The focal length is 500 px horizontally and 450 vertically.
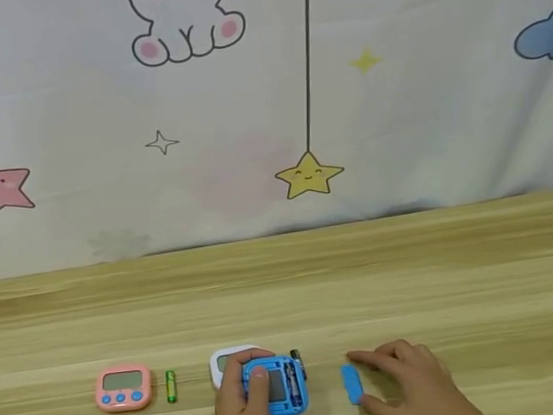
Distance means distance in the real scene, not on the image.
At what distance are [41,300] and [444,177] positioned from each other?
23.51 inches

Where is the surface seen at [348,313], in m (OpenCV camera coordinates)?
(0.089, 0.149, 0.645)

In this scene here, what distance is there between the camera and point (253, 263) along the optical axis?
70.6cm

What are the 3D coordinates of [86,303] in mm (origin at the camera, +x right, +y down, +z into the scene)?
(-264, 149, 658)

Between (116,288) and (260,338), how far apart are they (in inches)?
8.73

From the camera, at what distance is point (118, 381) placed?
559 millimetres

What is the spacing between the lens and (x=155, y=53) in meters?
0.516

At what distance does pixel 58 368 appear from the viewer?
582mm

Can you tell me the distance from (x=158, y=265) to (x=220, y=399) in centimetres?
27.5

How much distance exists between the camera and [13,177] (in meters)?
0.570

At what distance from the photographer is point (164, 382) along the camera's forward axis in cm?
57.5

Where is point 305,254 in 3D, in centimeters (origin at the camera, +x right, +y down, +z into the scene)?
(3.9, 7.4, 71.8)

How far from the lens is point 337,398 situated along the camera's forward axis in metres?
0.567

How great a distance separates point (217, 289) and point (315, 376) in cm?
18.1

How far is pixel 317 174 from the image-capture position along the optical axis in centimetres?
71.0

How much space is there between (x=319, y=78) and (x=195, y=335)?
1.203 feet

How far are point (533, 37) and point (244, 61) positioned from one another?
0.983ft

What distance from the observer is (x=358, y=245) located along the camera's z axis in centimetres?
72.8
